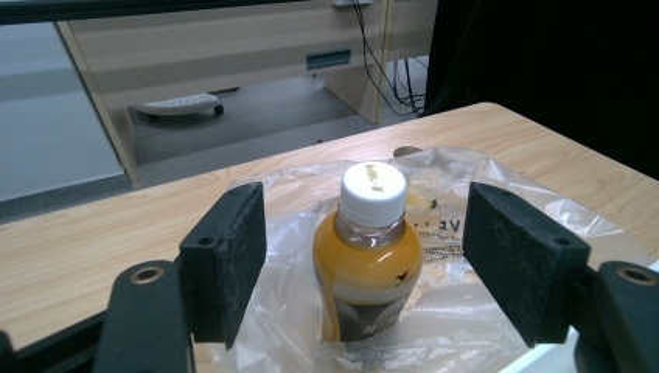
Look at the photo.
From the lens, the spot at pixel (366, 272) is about 6.2 in away.
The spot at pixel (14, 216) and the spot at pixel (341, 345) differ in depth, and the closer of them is the spot at pixel (341, 345).
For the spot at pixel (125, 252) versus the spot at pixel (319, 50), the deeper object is the spot at pixel (319, 50).
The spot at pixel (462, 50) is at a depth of 52.7 in.
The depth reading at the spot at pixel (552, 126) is 53.7 in.
